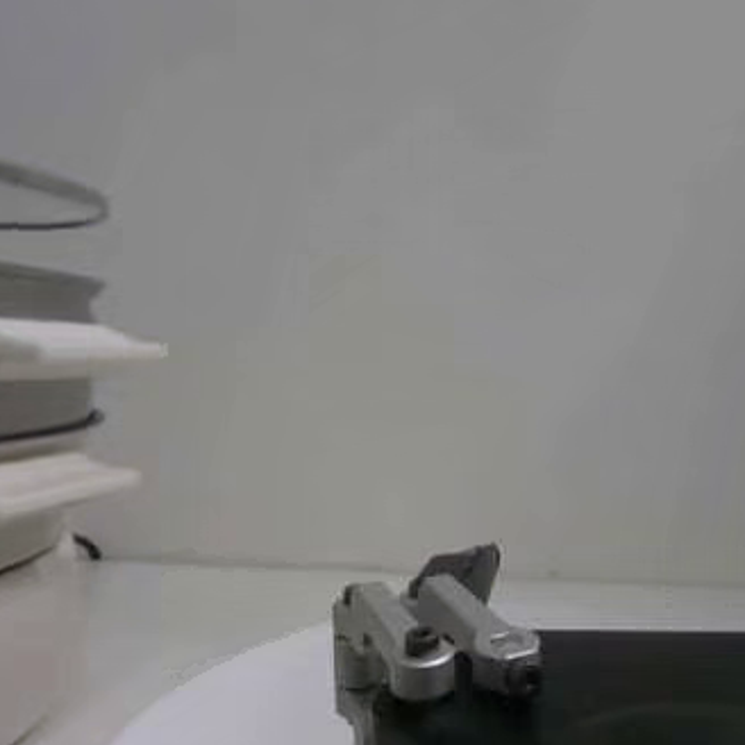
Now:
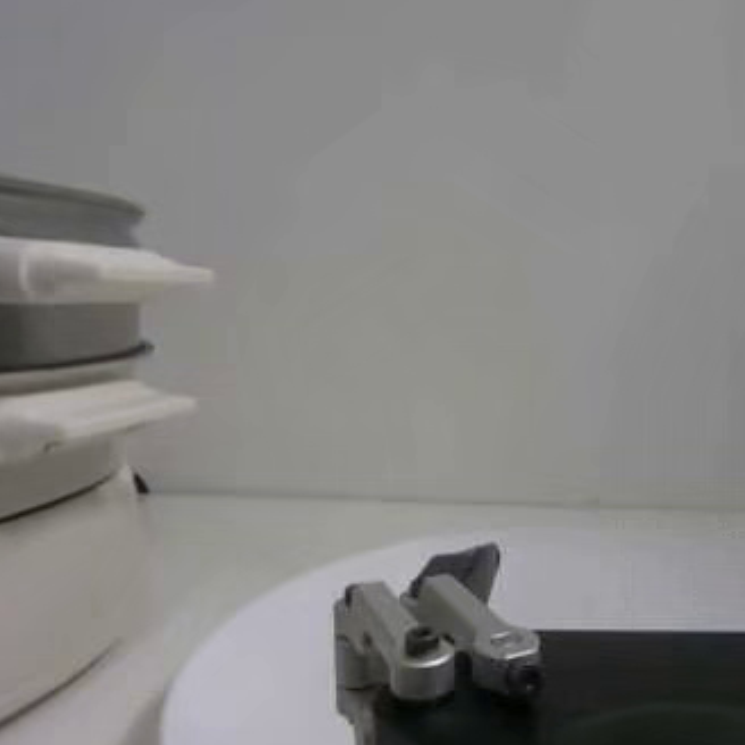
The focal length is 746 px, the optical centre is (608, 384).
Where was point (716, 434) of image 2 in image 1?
[677, 508]
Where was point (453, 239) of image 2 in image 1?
[420, 310]
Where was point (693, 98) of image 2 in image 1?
[658, 181]
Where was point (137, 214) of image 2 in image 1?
[96, 287]
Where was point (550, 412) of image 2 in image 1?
[512, 482]
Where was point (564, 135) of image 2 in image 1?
[532, 212]
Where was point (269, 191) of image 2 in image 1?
[240, 259]
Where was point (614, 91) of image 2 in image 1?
[582, 173]
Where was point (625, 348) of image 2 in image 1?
[588, 421]
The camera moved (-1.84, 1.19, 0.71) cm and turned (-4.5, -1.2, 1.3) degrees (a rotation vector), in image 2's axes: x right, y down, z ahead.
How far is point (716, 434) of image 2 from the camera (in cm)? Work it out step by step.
Same point in image 1: (677, 508)
Lens distortion: small
Corrected for the turn = (677, 508) rotated by (4.5, 1.2, -1.3) degrees = (694, 447)
Shift in x = 694 - 716 = -22 px
Pixels from centre = 694 - 608 = 86 px
Depth = (focal length · move right - pixels from centre · move ahead) / shift = (746 · (-1.84) - 86 · 0.71) / (-22) = (-1372.64 - 61.06) / (-22) = -1433.7 / (-22) = 65.2 cm
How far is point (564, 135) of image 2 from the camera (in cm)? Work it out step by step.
Same point in image 1: (532, 212)
Lens distortion: small
Corrected for the turn = (532, 212) rotated by (4.5, 1.2, -1.3) degrees = (542, 151)
Shift in x = 542 - 564 = -22 px
Pixels from centre = 542 - 608 = -66 px
Depth = (focal length · move right - pixels from centre · move ahead) / shift = (746 · (-1.84) - (-66) · 0.71) / (-22) = (-1372.64 - (-46.86)) / (-22) = -1325.78 / (-22) = 60.3 cm
